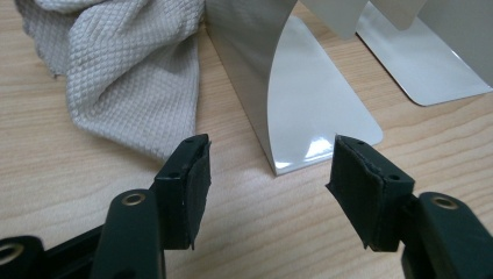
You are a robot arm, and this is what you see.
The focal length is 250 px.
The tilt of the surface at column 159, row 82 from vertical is 62°.
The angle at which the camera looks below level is 58°.
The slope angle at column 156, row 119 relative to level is 2°.
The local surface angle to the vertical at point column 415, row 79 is 89°.
